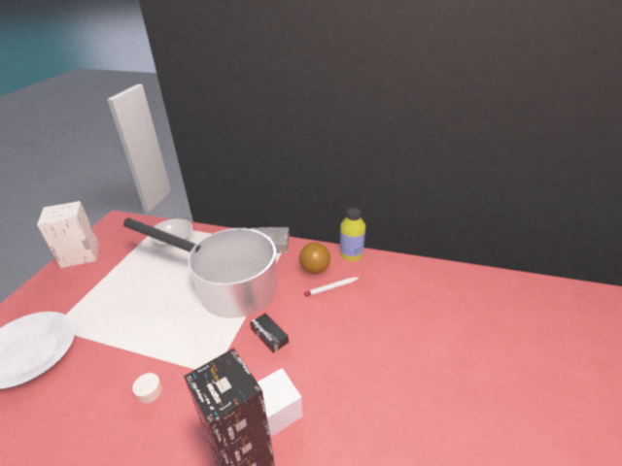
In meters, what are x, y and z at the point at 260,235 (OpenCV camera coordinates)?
(-0.106, 0.005, 0.815)

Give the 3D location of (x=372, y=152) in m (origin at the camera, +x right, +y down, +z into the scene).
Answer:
(0.185, -0.241, 1.160)

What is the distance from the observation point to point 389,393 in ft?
2.052

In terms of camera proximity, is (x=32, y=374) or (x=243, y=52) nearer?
(x=32, y=374)

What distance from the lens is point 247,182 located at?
52.83 inches

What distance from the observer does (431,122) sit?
106.4 cm

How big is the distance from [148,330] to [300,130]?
72.2 cm

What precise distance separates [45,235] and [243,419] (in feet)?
2.182

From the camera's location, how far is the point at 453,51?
0.949m

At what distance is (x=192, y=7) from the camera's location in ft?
3.420

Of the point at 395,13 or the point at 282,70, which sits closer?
the point at 395,13

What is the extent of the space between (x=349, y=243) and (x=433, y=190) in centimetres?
46.5

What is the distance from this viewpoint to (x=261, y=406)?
0.433 metres

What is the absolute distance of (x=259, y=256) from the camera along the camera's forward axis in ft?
2.809

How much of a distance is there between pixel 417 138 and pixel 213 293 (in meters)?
0.727

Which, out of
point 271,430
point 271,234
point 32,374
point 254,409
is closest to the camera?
point 254,409

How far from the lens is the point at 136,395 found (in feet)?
1.995
